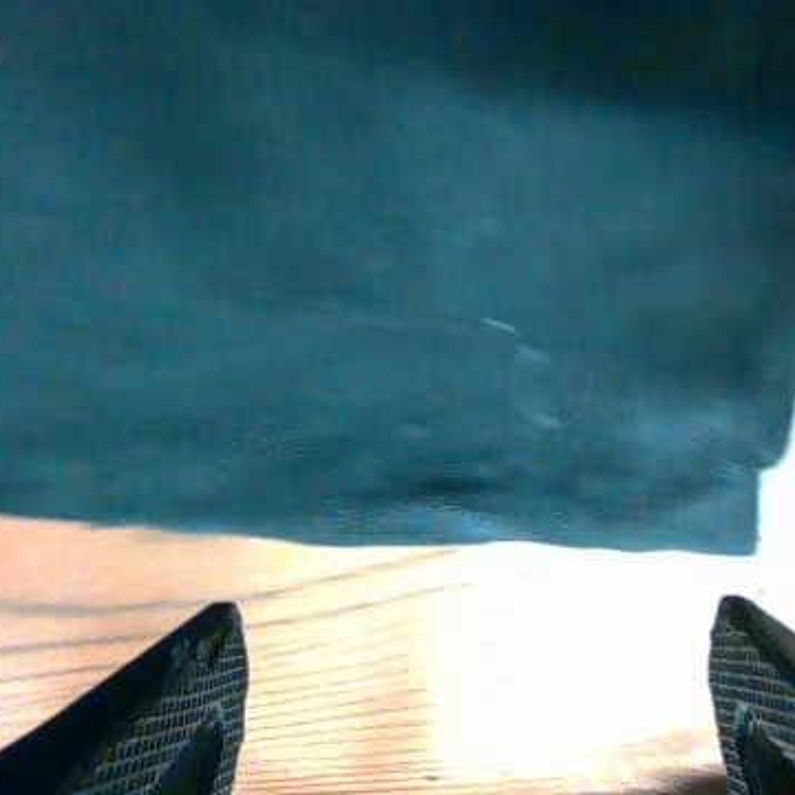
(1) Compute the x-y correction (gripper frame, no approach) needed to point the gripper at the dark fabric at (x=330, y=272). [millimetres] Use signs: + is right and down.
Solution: (-23, -42)
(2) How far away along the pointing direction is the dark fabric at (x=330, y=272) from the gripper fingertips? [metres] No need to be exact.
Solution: 0.04
